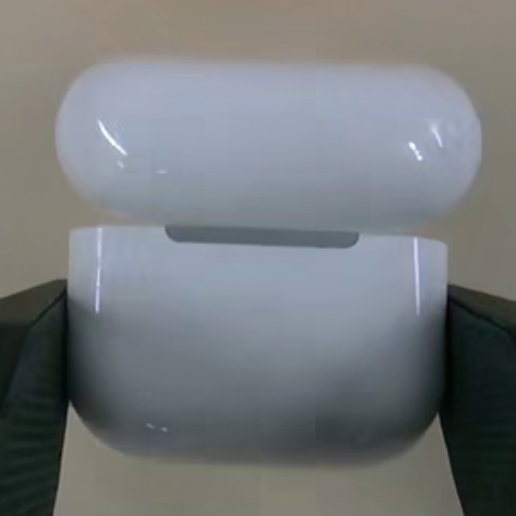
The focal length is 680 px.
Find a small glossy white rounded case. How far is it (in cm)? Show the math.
Pixel: (264, 324)
Opposite edges: (262, 458), (270, 64)
Apparent size = √((270 − 262)² + (458 − 64)²) = 394 px
Actual size ≈ 4.8 cm
Distance from the camera = focal length × actual size / apparent size = 680 × 4.8 / 394 = 8.3 cm
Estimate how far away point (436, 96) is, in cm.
8.0
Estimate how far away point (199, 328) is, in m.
0.083
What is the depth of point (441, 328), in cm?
8.6
